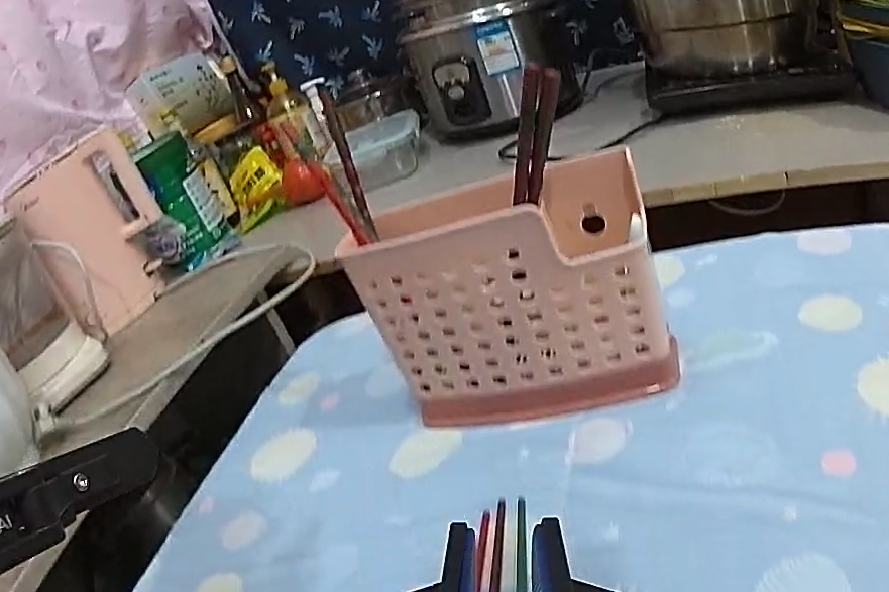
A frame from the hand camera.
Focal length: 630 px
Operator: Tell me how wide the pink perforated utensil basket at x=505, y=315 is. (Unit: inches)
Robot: About 7.0 in
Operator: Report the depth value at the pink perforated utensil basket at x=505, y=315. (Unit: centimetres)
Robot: About 37.2 cm
